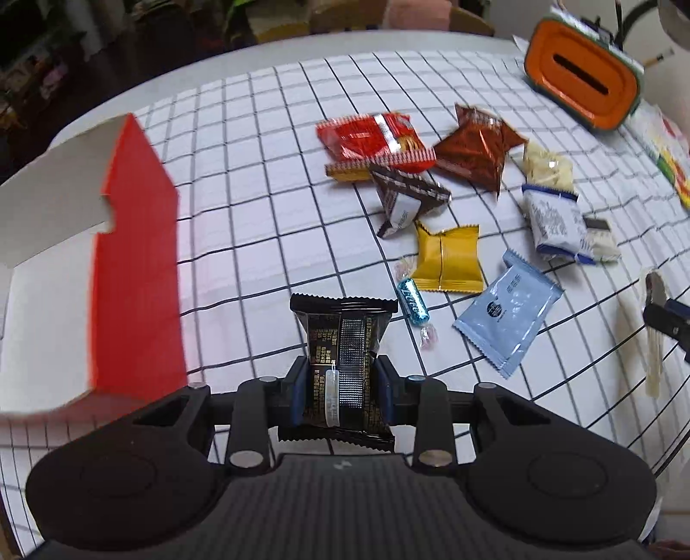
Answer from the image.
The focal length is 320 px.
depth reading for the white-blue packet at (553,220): 23.0 cm
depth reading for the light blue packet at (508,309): 21.7 cm
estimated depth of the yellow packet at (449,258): 22.8 cm
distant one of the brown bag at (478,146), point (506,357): the brown bag at (478,146)
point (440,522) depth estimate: 4.3 cm
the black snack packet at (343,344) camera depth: 14.4 cm
